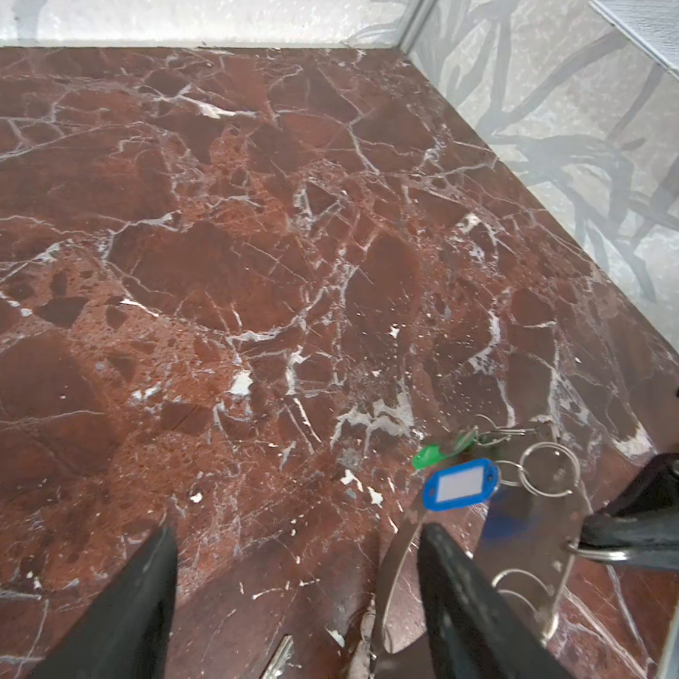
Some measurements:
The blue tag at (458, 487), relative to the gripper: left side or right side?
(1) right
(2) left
(1)
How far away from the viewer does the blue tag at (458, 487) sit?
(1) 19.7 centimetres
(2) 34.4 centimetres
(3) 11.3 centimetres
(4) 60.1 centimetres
(1)
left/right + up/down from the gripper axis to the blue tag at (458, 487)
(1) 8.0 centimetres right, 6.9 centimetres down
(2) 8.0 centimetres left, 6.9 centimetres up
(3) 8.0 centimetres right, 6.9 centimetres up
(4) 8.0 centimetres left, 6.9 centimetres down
(1)
